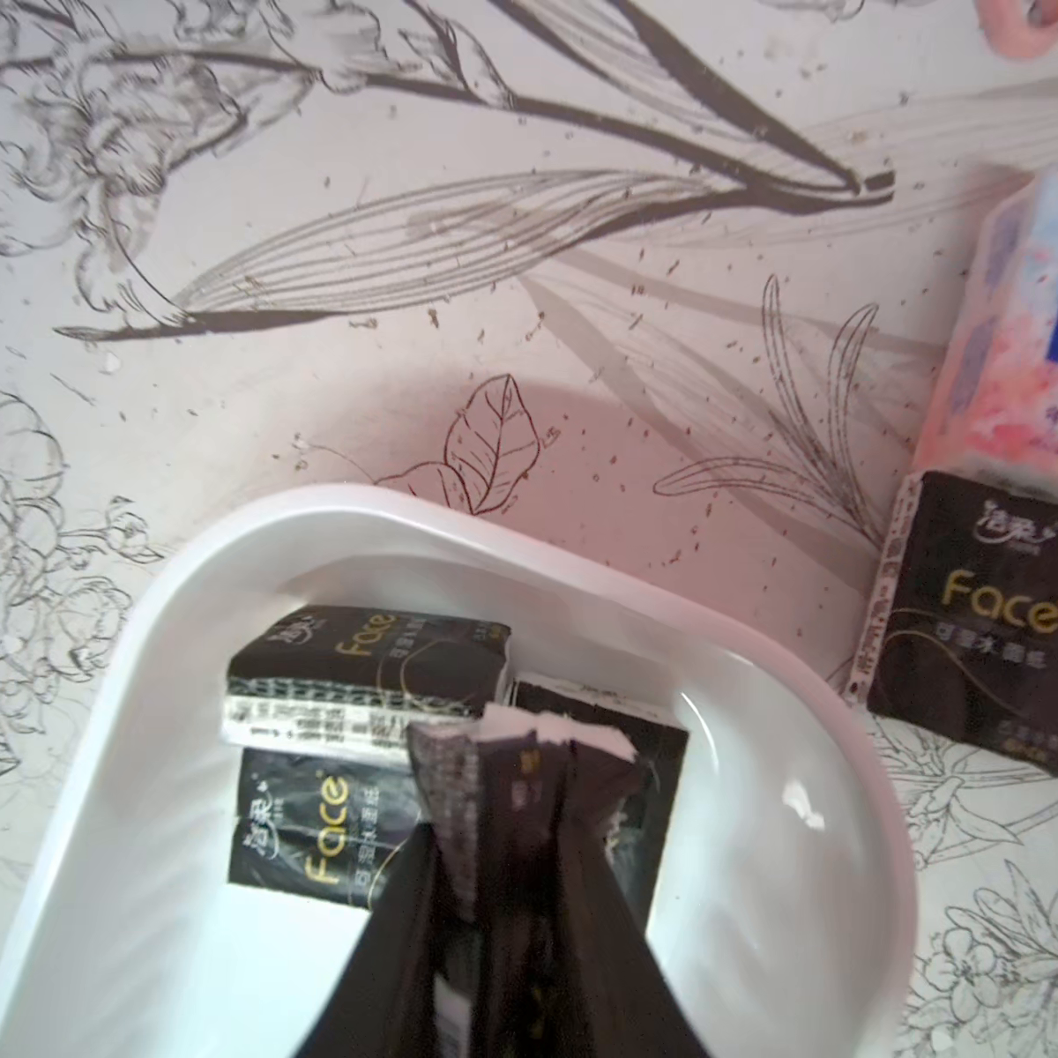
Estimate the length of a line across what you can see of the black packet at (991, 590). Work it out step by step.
Real size ≈ 6.0 cm
Endpoints: (951, 737), (1017, 496)
Size in pixels = √((1017 − 951)² + (737 − 496)²) = 250 px
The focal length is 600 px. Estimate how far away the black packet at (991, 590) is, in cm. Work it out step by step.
Depth = focal length × real size / size in pixels = 600 × 6.0 / 250 = 14.4 cm
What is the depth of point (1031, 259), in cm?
15.2
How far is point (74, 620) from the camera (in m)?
0.195
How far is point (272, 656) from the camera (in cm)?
14.2
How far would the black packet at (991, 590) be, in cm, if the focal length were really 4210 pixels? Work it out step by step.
Depth = focal length × real size / size in pixels = 4210 × 6.0 / 250 = 101.0 cm
